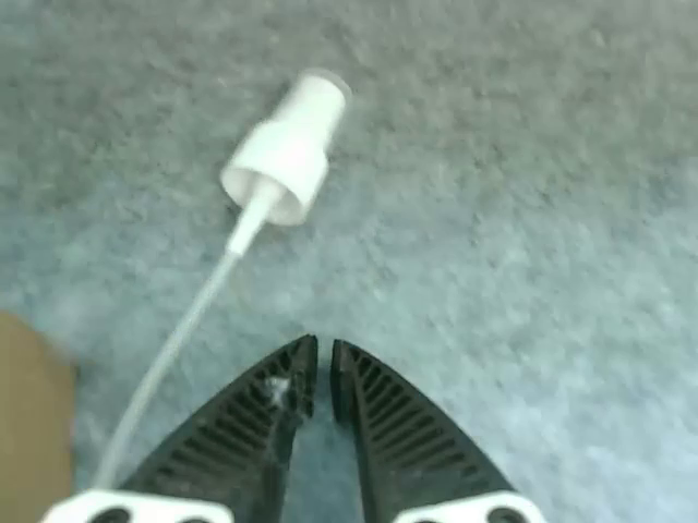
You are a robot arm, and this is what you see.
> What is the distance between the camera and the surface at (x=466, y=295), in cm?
13.6 cm
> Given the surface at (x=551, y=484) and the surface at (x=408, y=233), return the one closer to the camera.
the surface at (x=551, y=484)
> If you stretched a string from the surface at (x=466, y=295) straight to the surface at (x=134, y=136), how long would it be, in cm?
10.5 cm
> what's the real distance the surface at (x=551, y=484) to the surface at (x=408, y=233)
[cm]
7.4 cm
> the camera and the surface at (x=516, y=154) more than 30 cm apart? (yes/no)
no
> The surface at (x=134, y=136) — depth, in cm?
14.3 cm
